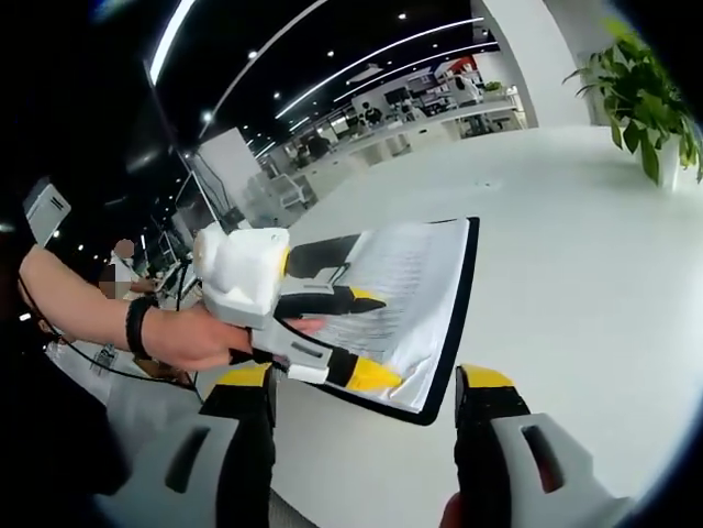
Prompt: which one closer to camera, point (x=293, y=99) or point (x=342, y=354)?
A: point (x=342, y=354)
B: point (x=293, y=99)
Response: A

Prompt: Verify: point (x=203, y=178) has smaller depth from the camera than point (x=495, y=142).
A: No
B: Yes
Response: A

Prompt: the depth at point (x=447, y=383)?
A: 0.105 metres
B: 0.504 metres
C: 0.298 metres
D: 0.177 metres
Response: D

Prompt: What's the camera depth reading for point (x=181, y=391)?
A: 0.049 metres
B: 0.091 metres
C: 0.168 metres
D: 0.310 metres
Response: D

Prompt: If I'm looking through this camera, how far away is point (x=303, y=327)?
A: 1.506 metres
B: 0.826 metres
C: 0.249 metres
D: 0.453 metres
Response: C

